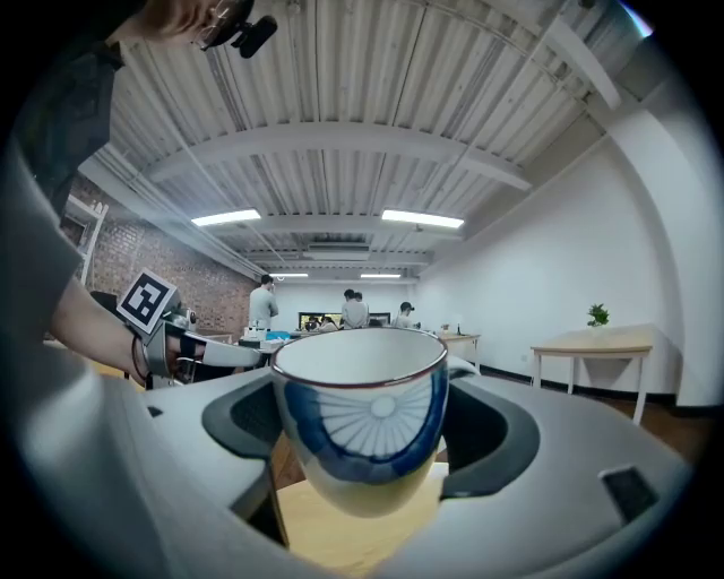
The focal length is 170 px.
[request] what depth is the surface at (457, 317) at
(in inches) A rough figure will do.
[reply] 110
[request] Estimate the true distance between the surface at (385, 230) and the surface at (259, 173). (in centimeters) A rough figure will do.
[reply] 219
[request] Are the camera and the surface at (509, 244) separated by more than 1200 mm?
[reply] yes
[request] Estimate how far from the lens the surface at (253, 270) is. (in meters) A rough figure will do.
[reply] 4.80
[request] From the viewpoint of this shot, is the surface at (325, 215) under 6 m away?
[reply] yes
